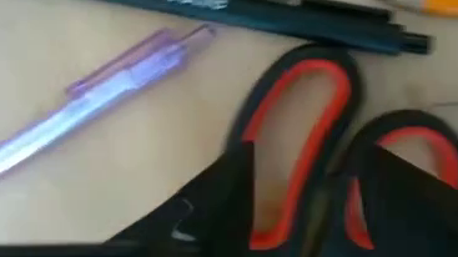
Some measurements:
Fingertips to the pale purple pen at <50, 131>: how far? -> roughly 92 mm
